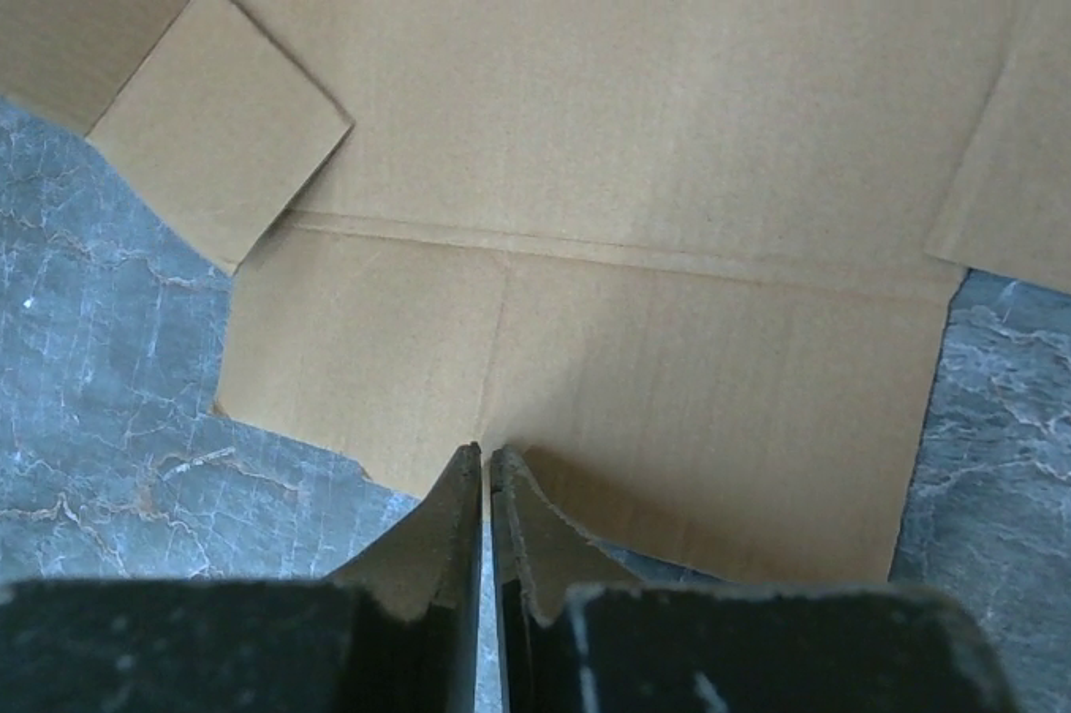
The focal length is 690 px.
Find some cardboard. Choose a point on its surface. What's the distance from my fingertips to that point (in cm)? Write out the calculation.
Where the fingertips would meet: pixel (486, 459), depth ≈ 15.0 cm
Cardboard: pixel (592, 267), depth ≈ 14.8 cm
Ahead = object depth - fingertip depth = 14.8 - 15.0 = -0.2 cm
Right of the fingertips ≈ 2.3 cm
Down from the fingertips ≈ -4.1 cm
Distance = sqrt(ahead^2 + right^2 + down^2) = sqrt((-0.2)^2 + 2.3^2 + (-4.1)^2) = 4.7 cm
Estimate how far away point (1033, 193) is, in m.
0.11
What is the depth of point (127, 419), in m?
0.23
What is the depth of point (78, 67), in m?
0.19
